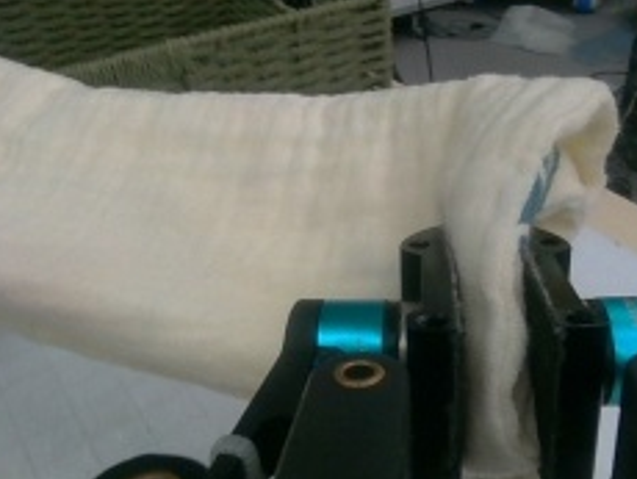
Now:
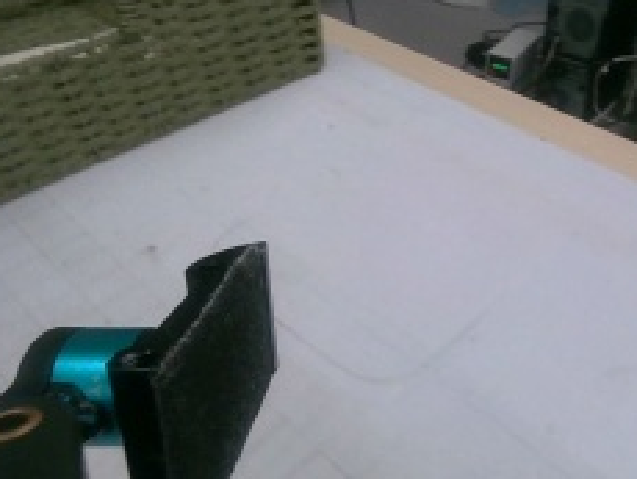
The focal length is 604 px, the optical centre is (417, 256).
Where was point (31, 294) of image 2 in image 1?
[80, 390]
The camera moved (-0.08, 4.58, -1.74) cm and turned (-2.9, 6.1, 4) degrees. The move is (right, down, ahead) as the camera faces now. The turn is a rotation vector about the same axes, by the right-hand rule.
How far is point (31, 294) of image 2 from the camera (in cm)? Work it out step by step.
Same point in image 1: (80, 390)
Lens distortion: small
With the camera's turn undone = (80, 390) rotated by (2.9, -6.1, -4) degrees = (5, 393)
Parallax in y = 393 - 294 = 99 px
Pixels from centre = 393 - 256 = 137 px
Depth = (focal length * move down - pixels from centre * move ahead) / parallax = (604 * 4.58 - 137 * (-1.74)) / 99 = (2766.32 - (-238.38)) / 99 = 3004.7 / 99 = 30.4 cm
